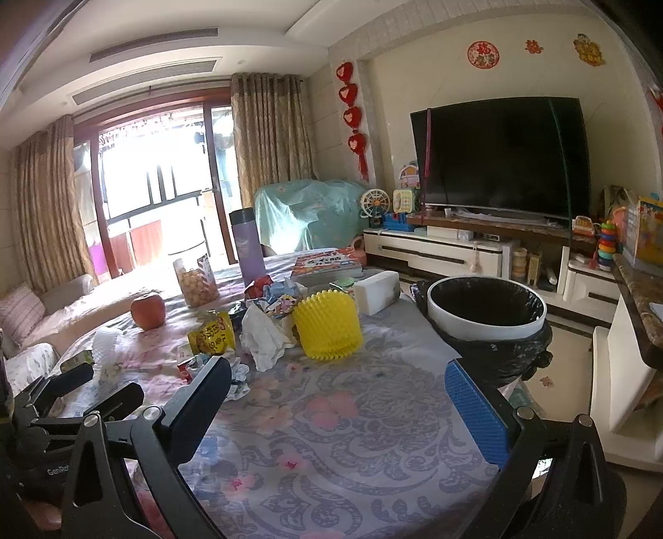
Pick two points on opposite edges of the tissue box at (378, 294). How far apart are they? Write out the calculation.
Real span ~ 5.6 cm
Edges: (371, 276), (384, 308)
Span in the image = sqrt((384 - 371)**2 + (308 - 276)**2) = 35 px
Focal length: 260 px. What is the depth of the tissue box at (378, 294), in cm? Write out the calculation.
Depth = focal length * real span / span in the image = 260 * 5.6 / 35 = 41.6 cm
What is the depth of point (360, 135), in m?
1.956
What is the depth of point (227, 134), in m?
2.430
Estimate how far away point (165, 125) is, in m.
2.112
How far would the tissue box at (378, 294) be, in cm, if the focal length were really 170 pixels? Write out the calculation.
Depth = focal length * real span / span in the image = 170 * 5.6 / 35 = 27.2 cm
